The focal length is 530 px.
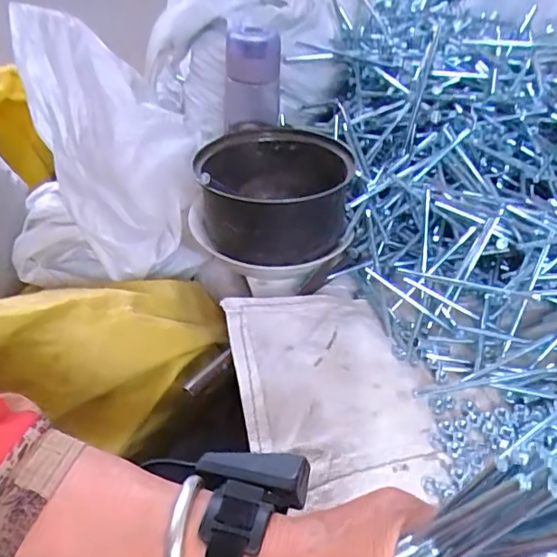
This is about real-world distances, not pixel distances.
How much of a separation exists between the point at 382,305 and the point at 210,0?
0.38m

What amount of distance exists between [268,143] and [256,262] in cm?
14.2

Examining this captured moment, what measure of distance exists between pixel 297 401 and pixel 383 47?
14.75 inches

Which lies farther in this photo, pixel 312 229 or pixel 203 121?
pixel 203 121

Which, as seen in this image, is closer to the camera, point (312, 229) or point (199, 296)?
point (312, 229)

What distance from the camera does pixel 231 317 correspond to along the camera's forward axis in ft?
1.68

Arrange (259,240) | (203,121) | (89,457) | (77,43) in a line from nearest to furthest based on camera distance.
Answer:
1. (89,457)
2. (259,240)
3. (77,43)
4. (203,121)

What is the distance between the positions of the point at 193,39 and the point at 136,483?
1.800 feet

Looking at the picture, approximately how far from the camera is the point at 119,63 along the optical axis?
0.58 m

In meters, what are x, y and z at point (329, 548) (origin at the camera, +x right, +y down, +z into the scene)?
(0.026, 0.138, 0.270)

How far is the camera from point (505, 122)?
562 mm

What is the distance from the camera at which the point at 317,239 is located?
51.9 centimetres

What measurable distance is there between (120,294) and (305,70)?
318 millimetres

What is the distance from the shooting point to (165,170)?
628 millimetres

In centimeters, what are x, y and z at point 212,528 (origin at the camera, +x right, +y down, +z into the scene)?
(-3.7, 13.8, 29.1)

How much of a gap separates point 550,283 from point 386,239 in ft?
0.56

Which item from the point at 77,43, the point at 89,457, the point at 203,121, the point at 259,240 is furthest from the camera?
the point at 203,121

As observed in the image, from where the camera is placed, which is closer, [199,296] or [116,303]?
[116,303]

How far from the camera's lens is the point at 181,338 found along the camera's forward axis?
21.50 inches

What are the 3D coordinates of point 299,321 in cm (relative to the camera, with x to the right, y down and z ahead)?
(2.1, 4.3, 53.1)

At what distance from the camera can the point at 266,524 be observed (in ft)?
0.97

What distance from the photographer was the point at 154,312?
55.0 cm

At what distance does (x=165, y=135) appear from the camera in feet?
2.02
